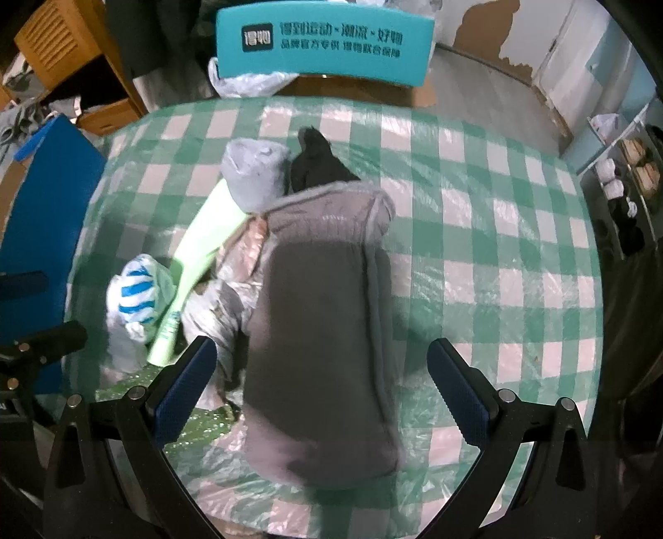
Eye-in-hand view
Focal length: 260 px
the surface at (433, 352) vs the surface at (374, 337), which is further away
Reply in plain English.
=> The surface at (374, 337) lies farther out.
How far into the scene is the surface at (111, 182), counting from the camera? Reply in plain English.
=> It's roughly 20.9 centimeters from the lens.
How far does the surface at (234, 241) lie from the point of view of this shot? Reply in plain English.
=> Estimated at 17.6 centimeters.
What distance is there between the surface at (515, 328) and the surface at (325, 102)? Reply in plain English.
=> Approximately 28.6 centimeters.
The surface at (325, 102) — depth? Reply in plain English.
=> Roughly 22.2 centimeters from the viewpoint.
